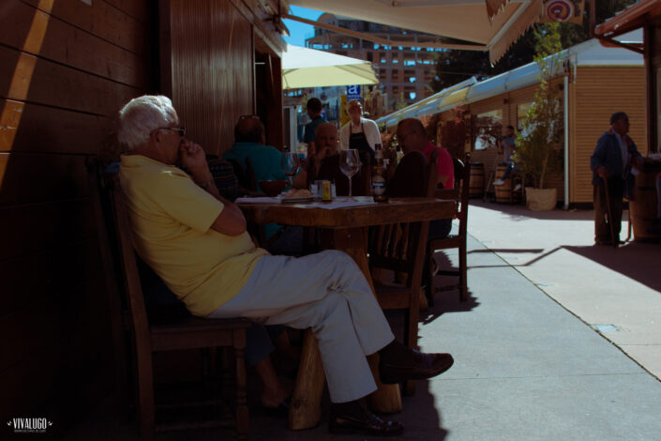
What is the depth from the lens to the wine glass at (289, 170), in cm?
374.4
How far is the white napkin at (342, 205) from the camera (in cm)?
277.5
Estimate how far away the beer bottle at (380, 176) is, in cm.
287.7
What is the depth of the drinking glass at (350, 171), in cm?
326.4
